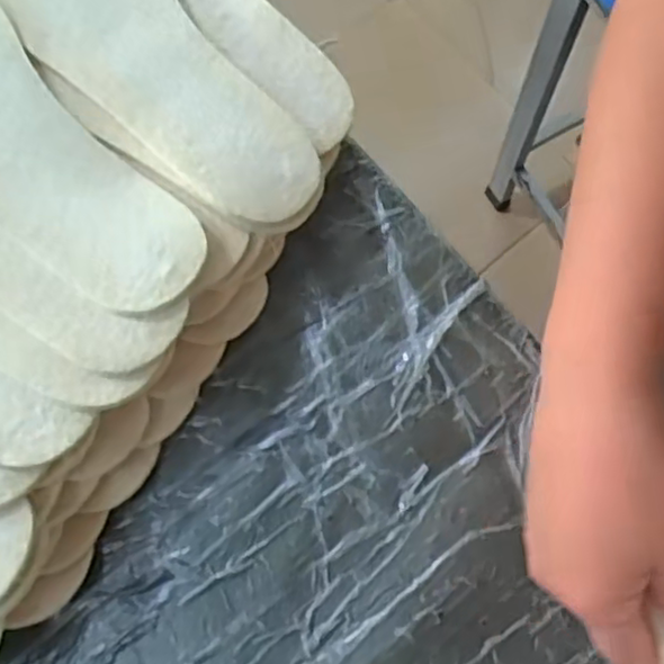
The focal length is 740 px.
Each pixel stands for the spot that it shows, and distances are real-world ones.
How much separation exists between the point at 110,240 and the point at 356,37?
1.103 metres

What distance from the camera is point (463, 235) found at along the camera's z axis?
1251mm

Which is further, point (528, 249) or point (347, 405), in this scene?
point (528, 249)

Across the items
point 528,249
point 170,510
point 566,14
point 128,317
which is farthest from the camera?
point 528,249

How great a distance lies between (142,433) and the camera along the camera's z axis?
1.237 ft

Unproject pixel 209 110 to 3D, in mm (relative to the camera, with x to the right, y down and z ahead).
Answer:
(-60, -111, 379)

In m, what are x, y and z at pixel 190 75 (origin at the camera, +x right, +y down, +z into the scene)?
(-0.070, -0.129, 0.383)

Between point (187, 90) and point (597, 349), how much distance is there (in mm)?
242

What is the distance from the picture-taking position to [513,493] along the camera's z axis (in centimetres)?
36.9

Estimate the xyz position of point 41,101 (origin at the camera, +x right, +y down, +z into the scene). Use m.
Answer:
(-0.138, -0.111, 0.373)

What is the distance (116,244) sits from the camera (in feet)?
1.152

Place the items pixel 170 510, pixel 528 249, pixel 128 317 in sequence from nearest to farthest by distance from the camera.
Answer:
pixel 128 317, pixel 170 510, pixel 528 249

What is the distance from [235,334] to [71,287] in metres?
0.085

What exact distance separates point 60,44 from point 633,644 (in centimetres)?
37.9

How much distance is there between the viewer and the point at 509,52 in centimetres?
139.0

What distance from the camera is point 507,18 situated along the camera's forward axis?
1.388 m

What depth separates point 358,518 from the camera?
0.375m

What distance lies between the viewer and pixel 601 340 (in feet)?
0.876

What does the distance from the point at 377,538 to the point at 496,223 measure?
0.960 metres

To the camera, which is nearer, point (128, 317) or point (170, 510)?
point (128, 317)

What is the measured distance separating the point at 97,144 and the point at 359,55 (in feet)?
3.493

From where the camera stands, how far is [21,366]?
341mm

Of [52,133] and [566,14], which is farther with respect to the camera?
[566,14]
